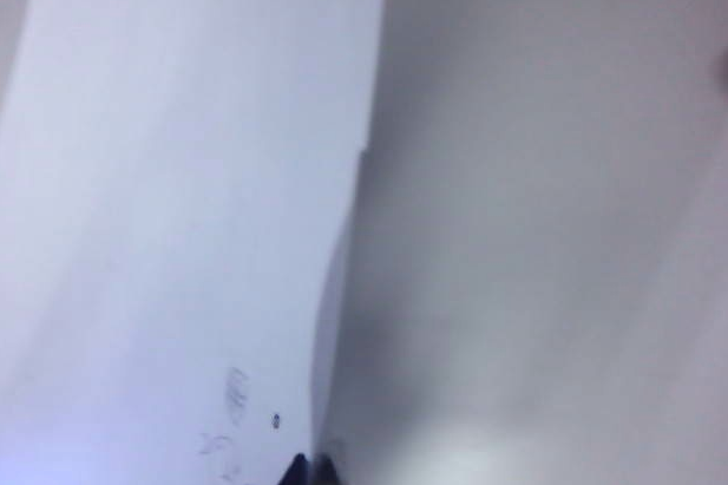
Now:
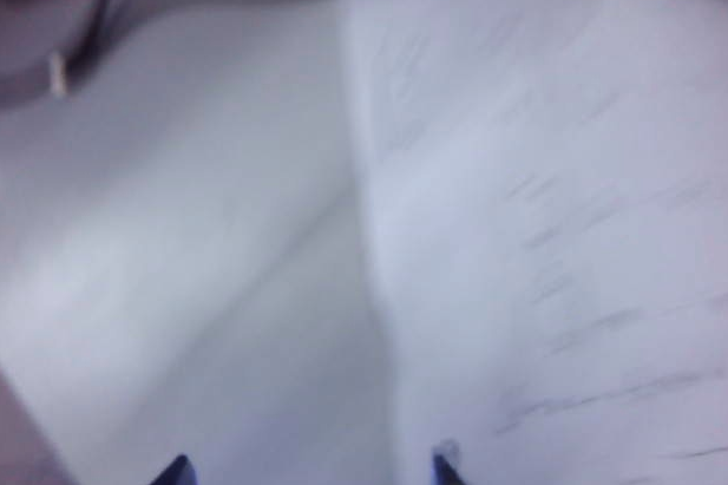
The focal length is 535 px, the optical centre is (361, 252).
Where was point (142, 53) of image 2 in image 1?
out of view
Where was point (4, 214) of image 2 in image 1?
out of view
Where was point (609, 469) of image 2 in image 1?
[184, 216]
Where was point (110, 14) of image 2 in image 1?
out of view
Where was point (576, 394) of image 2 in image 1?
[142, 163]
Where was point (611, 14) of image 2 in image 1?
out of view
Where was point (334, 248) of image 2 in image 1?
out of view
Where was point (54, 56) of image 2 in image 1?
out of view
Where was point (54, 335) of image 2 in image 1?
out of view
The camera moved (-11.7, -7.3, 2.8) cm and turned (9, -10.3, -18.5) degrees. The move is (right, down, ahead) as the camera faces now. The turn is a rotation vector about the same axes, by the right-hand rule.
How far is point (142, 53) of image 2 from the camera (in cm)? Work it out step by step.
Same point in image 1: out of view, so can't triangulate
Depth ≈ 27.6 cm
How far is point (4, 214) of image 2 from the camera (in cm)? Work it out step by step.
Same point in image 1: out of view, so can't triangulate
Depth ≈ 26.9 cm
